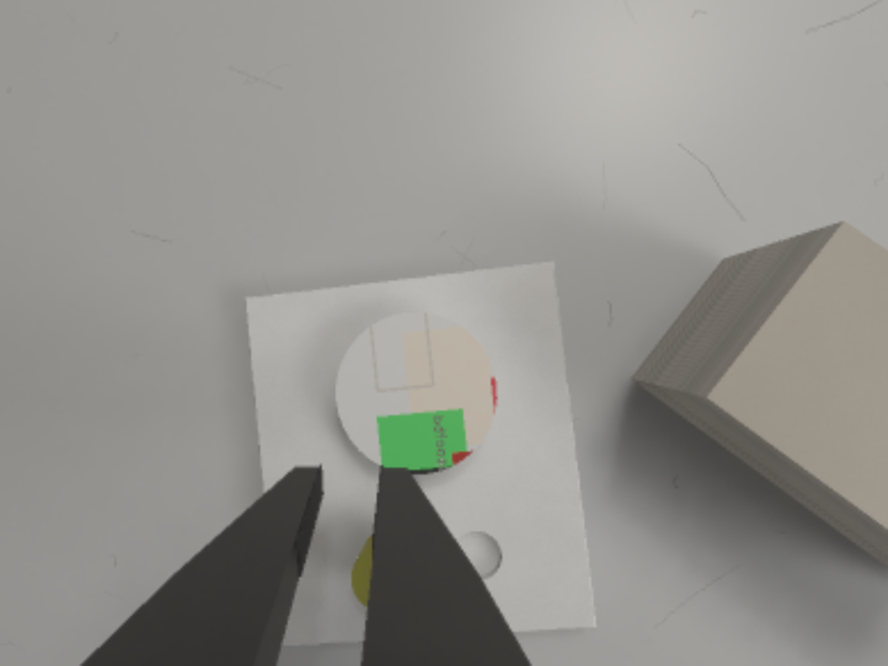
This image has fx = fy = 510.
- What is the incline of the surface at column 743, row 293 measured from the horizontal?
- approximately 90 deg
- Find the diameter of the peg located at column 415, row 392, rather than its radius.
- approximately 48 millimeters
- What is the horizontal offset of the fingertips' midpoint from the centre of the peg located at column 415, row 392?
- approximately 23 millimeters
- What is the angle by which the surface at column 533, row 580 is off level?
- approximately 0 deg
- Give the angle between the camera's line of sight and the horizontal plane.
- approximately 87 deg
